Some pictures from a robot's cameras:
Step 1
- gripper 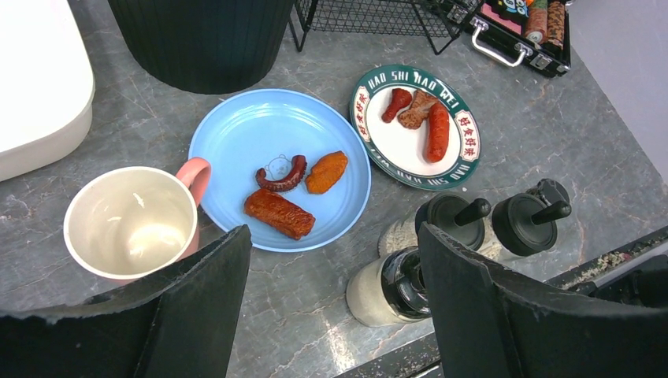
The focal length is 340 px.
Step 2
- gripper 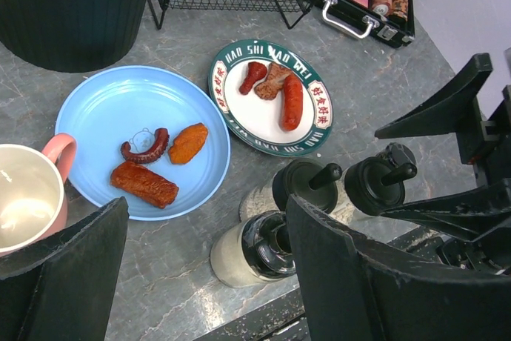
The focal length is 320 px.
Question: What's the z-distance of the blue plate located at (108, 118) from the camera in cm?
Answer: 38.4cm

